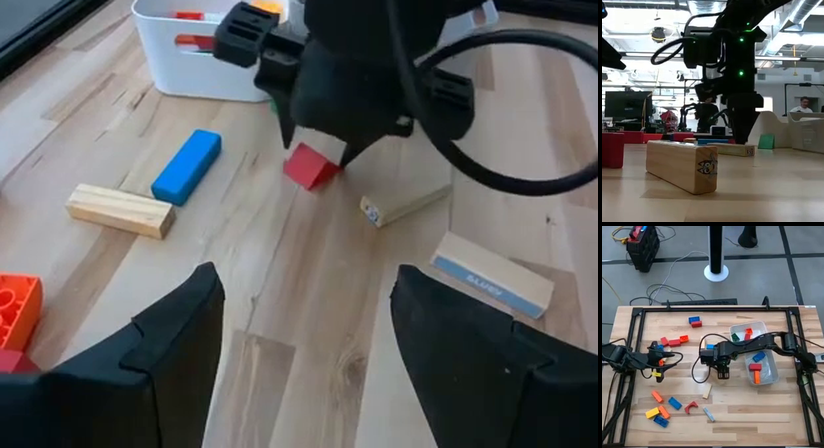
Question: Does the tan bar at (403, 205) appear on the left or right relative to the tool tip? Use a full sentence.
Answer: With respect to the fingers, the tan bar at (403, 205) is located on the right.

Question: How far must you still advance to be level with the tan bar at (403, 205)? Use a full sentence.
Answer: Moving straight along its axis, the tool tip reaches the level of the tan bar at (403, 205) after 0.211 meters.

